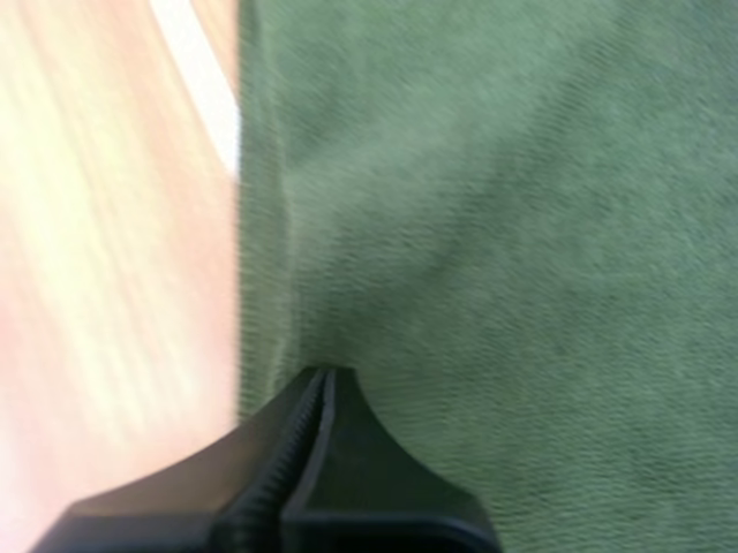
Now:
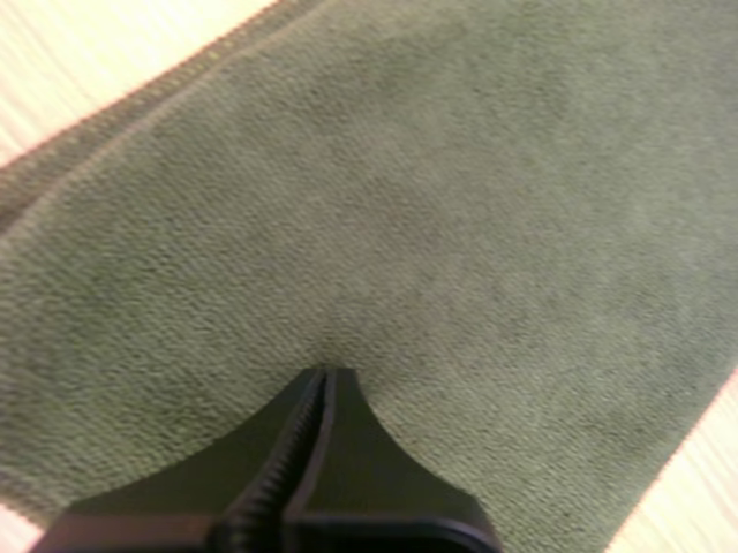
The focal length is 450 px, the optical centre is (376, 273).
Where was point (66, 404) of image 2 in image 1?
[457, 30]
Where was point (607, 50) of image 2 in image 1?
out of view
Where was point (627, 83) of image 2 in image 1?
out of view
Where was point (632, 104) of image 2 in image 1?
out of view
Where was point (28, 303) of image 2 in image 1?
out of view
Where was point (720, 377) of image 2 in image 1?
out of view
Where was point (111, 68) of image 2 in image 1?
out of view
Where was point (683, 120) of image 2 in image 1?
out of view
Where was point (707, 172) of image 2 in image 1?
out of view
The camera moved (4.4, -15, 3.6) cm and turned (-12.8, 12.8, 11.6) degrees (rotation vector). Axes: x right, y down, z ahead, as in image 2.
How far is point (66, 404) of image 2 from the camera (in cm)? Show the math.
Match in image 1: (457, 30)
Lens distortion: small
Without the rotation = (457, 30) rotated by (12.8, -12.8, -11.6) degrees = (291, -122)
Parallax in y = -122 - 404 = -526 px
Pixels from centre = -122 - 273 = -395 px
Depth = (focal length * move down - pixels from centre * move ahead) / parallax = (450 * (-15) - (-395) * 3.6) / (-526) = (-6750 - (-1422)) / (-526) = -5328 / (-526) = 10.1 cm
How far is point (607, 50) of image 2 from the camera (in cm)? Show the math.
Match in image 1: out of view, so can't triangulate
Depth by eye ~ 15.0 cm
